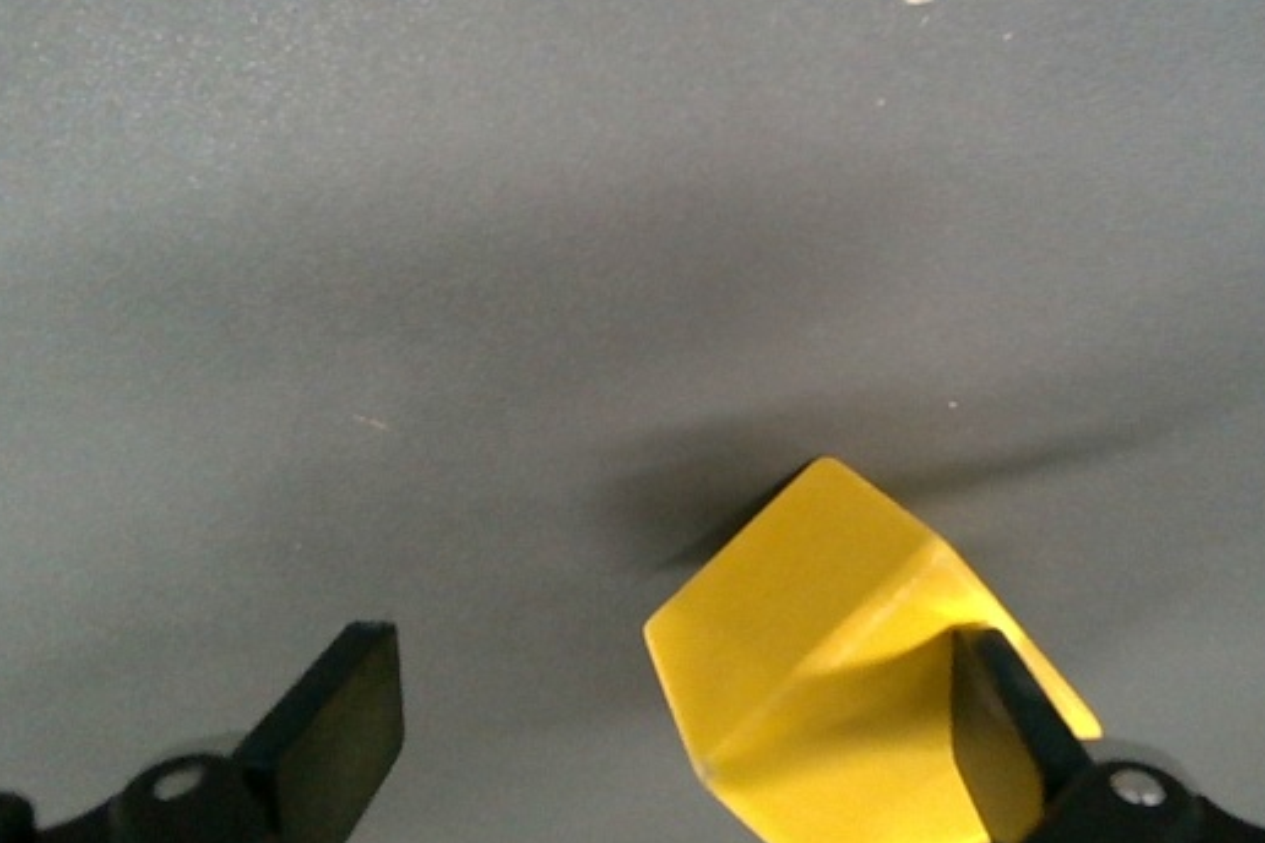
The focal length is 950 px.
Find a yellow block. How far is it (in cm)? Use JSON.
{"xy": [802, 653], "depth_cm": 14.3}
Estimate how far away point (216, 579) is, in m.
0.19
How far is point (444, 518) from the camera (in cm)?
18.6
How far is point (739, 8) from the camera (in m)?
0.16
